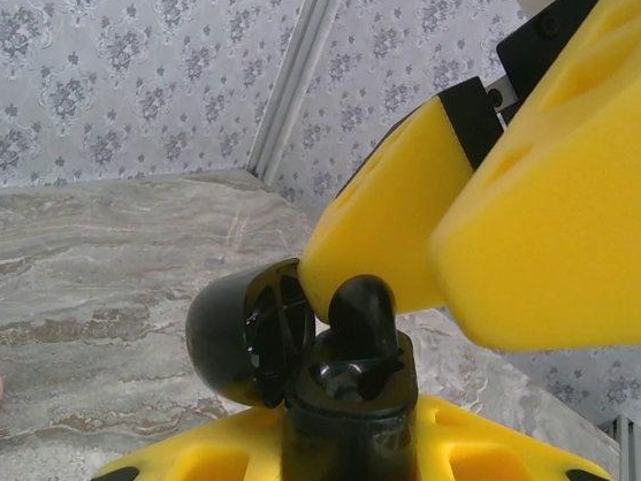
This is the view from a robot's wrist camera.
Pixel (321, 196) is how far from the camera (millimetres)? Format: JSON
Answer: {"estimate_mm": 845}
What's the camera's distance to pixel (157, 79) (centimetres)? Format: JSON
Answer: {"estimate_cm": 62.5}
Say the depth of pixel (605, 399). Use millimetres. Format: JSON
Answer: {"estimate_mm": 631}
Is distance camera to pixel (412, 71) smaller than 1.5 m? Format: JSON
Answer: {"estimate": true}
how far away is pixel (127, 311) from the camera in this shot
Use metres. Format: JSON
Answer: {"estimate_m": 0.435}
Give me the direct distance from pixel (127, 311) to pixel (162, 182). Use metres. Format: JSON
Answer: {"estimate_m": 0.288}
